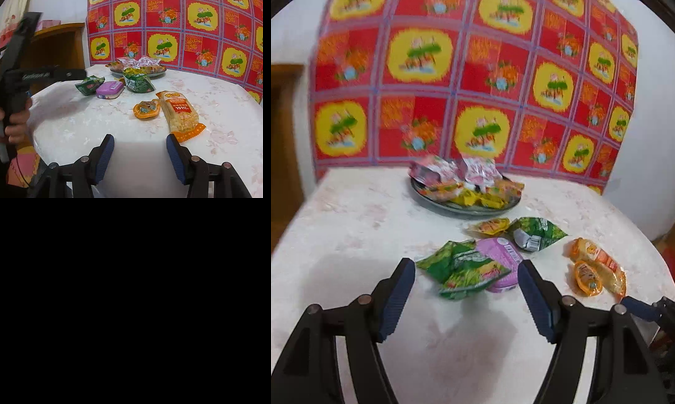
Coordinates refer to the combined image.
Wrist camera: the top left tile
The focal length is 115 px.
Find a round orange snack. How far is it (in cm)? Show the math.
Position in the image: (146, 109)
Opposite edges: (133, 111), (160, 107)
Span in pixels = sqrt((160 - 133)^2 + (111 - 107)^2) = 27 px
Actual span: about 3.9 cm
Distance from the camera = focal length * actual span / span in pixels = 115 * 3.9 / 27 = 16.6 cm
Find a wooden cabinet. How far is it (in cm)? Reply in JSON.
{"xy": [58, 46], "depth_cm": 48.8}
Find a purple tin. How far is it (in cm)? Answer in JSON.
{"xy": [109, 89], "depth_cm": 20.7}
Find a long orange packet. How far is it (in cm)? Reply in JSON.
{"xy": [180, 115], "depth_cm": 13.4}
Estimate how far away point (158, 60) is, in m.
0.356
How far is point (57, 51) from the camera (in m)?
0.511
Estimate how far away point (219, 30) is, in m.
0.272
